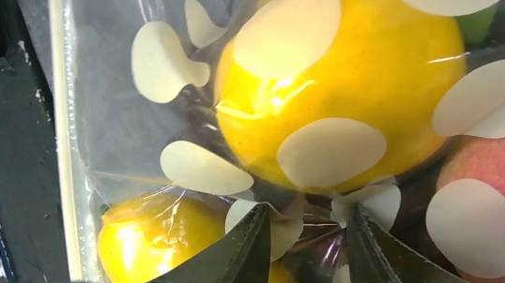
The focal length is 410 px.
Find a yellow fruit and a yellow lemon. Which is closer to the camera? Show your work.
Yellow fruit: at (160, 226), depth ≈ 15.5 cm
Yellow lemon: at (340, 66), depth ≈ 9.3 cm
Compare the depths: 9.3 < 15.5
Closer: yellow lemon
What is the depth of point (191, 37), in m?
0.129
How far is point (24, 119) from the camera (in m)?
0.251
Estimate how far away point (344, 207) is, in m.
0.136
